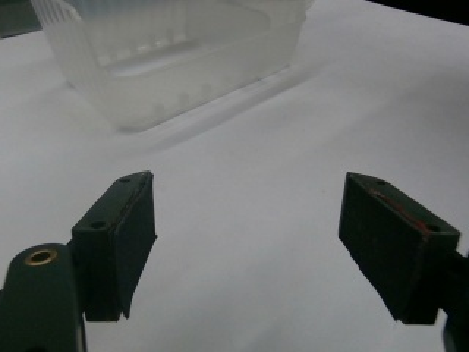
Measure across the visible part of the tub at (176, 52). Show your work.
Real size ≈ 22.8 cm
Opposite edges: (59, 65), (287, 65)
Apparent size = 287 - 59 = 228 px
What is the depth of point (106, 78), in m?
0.220
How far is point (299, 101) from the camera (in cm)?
30.3
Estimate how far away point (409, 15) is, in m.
0.499
